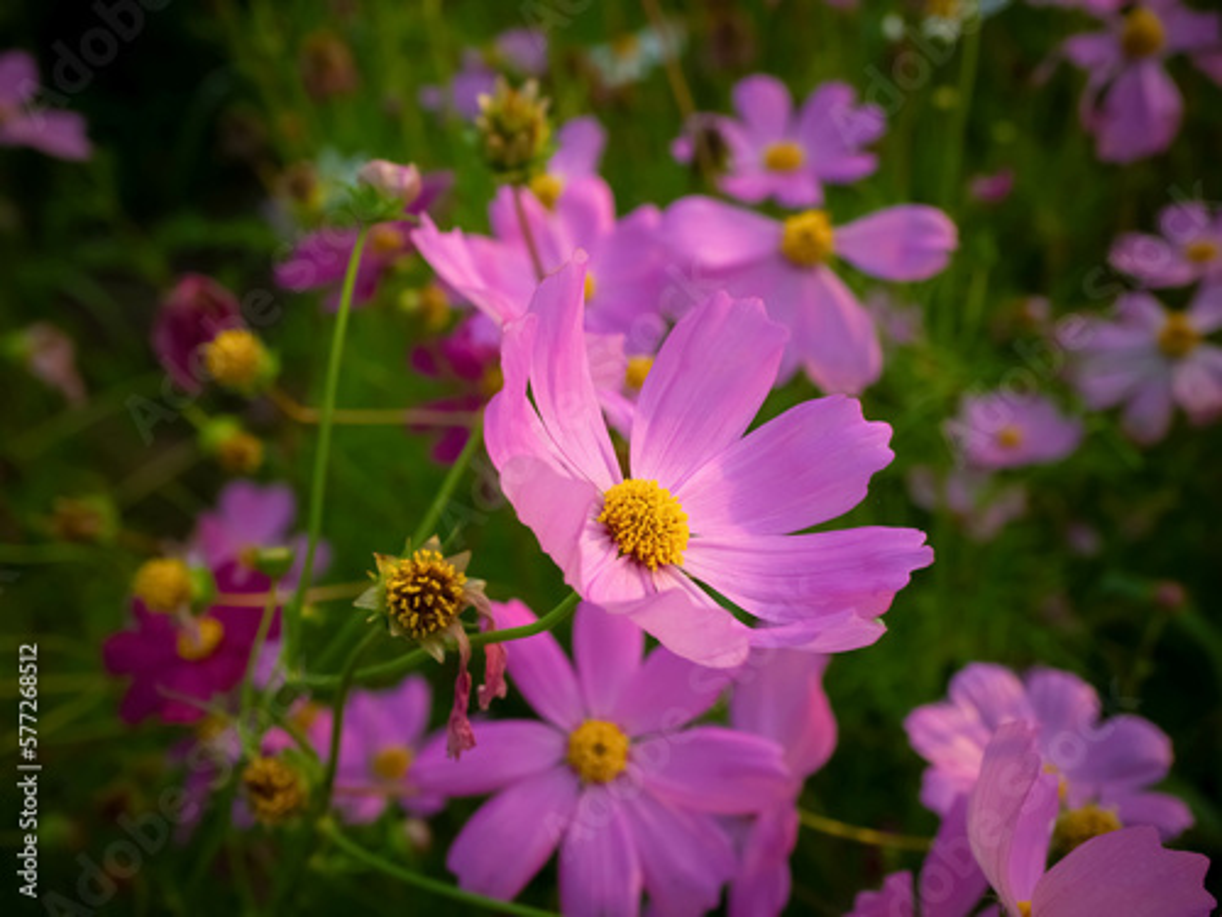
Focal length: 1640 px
From the camera, how far is the green stem at pixel (323,456)? Report lengths in cm. A rough figure will do.
Answer: 25
I'm wondering how far the pink petal at pixel (788,473) is from the flower disc floret at pixel (646,522). Report lengths in cm. A rough figure will do.
Answer: 2
How far away from the viewer does the pink cosmos flower at pixel (695,482) sit? Report lengths in cm. A rough figure will do.
Answer: 26
